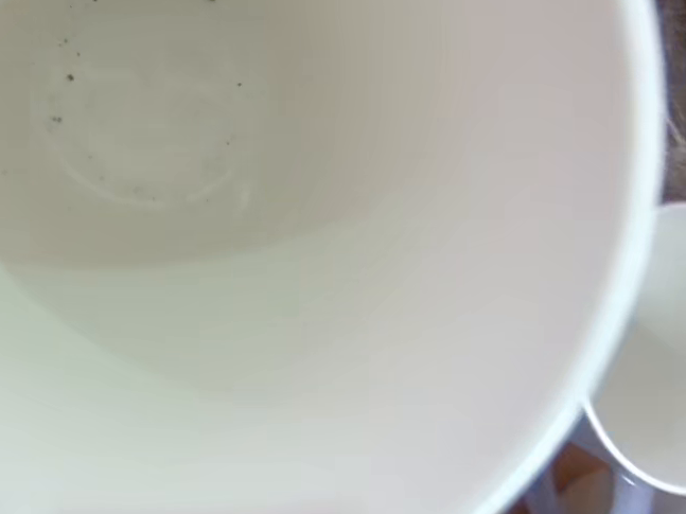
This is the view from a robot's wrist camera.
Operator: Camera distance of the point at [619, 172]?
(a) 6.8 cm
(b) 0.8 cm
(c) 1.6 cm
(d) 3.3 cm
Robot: (a)
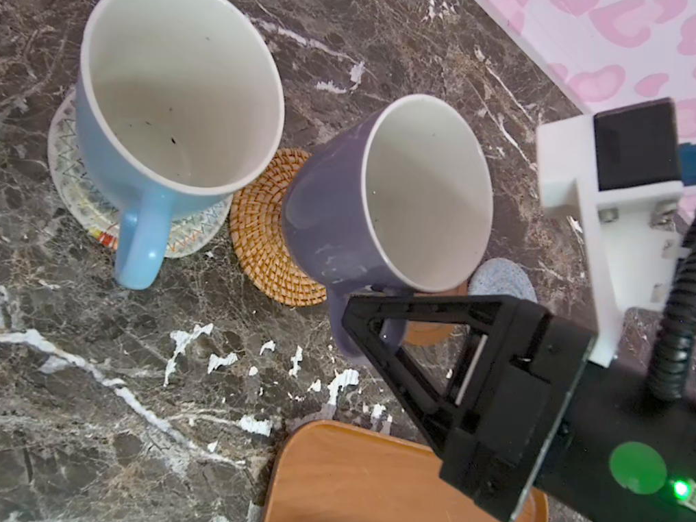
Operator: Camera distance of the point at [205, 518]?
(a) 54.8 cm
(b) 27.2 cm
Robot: (b)
